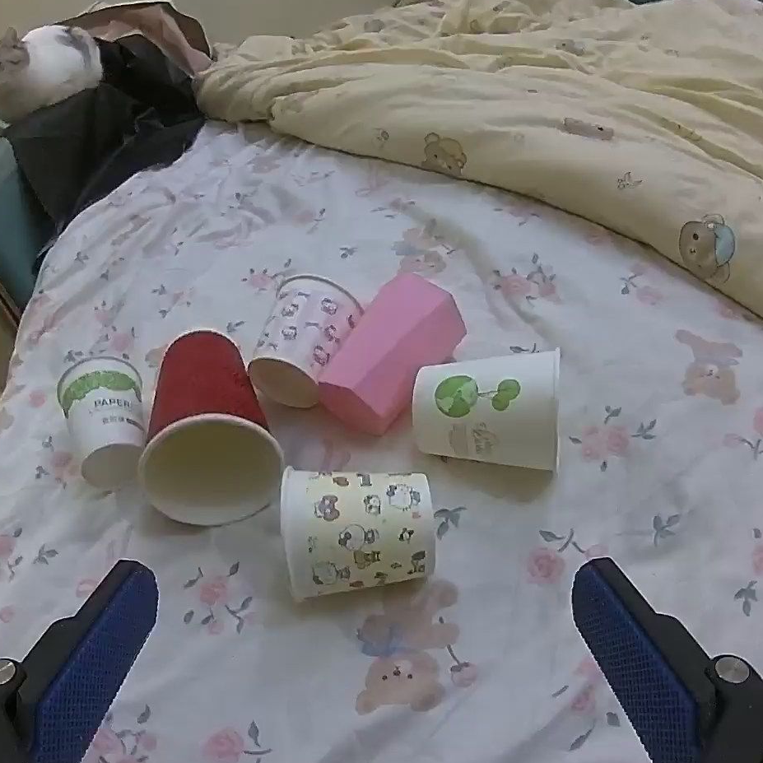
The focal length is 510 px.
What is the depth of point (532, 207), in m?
0.428
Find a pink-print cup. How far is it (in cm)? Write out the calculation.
Position in the image: (313, 316)
Edge pixels: (271, 398), (330, 280)
Size in the image = sqrt((330 - 271)^2 + (398 - 280)^2) = 132 px
Actual size ≈ 9.0 cm
Distance from the camera = focal length * actual size / size in the image = 510 * 9.0 / 132 = 34.8 cm
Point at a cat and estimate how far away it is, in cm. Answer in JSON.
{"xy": [25, 75], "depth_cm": 55.3}
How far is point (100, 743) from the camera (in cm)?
21.9
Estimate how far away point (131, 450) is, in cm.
32.2
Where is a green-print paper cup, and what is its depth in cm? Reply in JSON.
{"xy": [98, 394], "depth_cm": 32.6}
